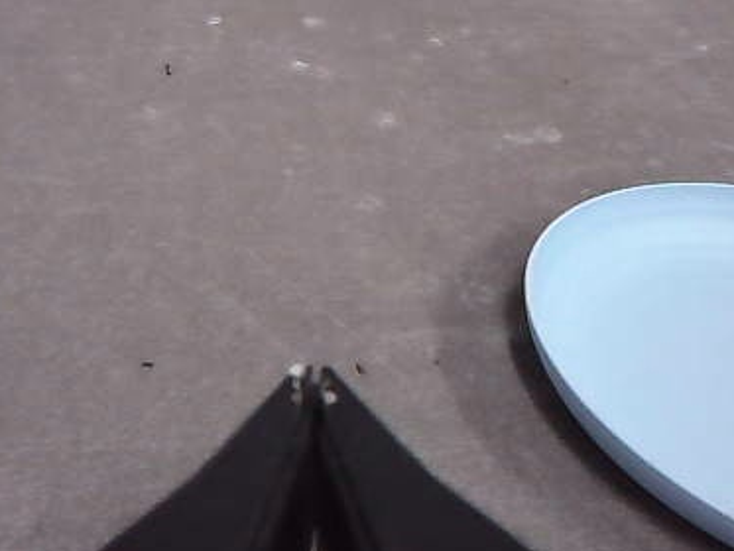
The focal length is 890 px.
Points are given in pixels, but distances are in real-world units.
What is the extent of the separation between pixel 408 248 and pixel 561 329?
0.075 metres

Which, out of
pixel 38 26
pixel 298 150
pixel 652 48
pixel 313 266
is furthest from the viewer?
pixel 652 48

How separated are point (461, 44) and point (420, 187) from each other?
0.188m

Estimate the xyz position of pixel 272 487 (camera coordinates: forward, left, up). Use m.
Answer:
(0.095, 0.010, -0.022)

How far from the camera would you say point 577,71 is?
55.0 cm

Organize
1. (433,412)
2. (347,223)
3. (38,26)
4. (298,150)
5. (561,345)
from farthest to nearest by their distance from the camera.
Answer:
(38,26) → (298,150) → (347,223) → (561,345) → (433,412)

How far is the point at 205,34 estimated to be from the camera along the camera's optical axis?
540mm

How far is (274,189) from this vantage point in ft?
1.313

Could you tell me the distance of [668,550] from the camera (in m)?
0.266

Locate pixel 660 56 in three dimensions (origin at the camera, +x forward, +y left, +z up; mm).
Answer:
(585, -189, 142)

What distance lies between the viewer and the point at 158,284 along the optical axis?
0.335m

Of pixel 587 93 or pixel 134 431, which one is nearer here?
pixel 134 431

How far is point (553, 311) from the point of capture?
334 mm

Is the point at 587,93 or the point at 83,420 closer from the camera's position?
the point at 83,420

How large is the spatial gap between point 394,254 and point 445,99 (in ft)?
0.529

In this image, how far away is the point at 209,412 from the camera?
0.286 meters

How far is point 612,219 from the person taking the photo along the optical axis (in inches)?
14.84

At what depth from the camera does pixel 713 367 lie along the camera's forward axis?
1.080 feet

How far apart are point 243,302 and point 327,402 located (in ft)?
0.715

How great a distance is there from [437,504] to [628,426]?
224mm

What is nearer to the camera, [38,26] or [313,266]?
[313,266]

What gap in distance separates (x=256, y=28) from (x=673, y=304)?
0.321 metres

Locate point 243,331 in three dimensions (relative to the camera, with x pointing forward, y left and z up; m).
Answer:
(0.320, 0.044, -0.020)
